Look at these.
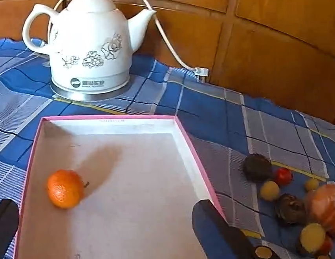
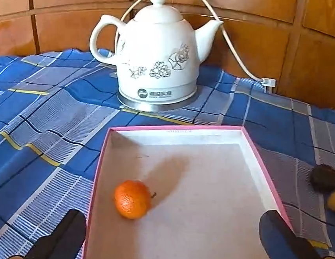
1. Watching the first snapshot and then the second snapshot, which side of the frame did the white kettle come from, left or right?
left
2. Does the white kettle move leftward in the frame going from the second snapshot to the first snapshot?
yes
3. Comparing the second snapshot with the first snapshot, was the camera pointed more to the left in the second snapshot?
yes
